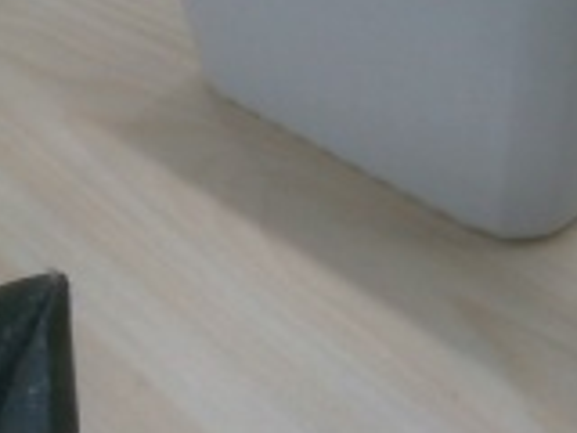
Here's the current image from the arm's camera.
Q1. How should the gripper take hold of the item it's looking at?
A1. Gently, by its sides, without tipping it.

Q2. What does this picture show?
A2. A blurry close-up of the lower part of a smooth, pale grey object with rounded corners casting a shadow on a wood-grain surface, with a dark gripper tip at the lower left.

Q3. Next: depth of point (x=207, y=344) minus depth of the point at pixel (x=438, y=16). Measure in centimeters. Digits only.
A3. 2.9

Q4. Point (x=495, y=330) is how far from the camera? Measure in centimeters. Digits only.
A4. 20.1

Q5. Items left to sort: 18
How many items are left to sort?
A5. 18 items

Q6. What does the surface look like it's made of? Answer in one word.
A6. Wood

